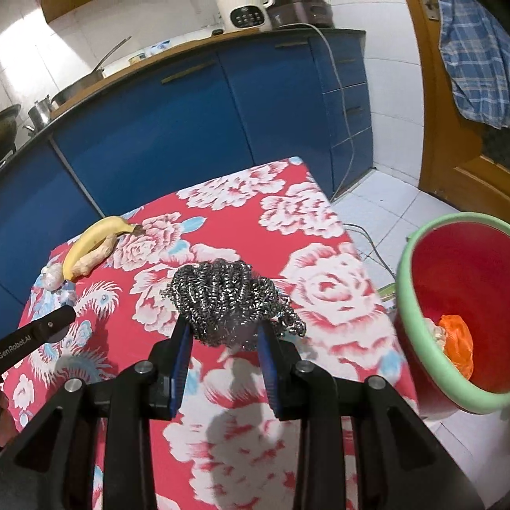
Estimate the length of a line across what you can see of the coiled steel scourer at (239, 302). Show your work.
True span: about 4.7 cm
Edges: (201, 342), (265, 277)
Span in the image = sqrt((265 - 201)^2 + (342 - 277)^2) = 91 px
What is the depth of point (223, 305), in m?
0.110
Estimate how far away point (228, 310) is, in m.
0.109
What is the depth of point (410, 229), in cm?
79.3
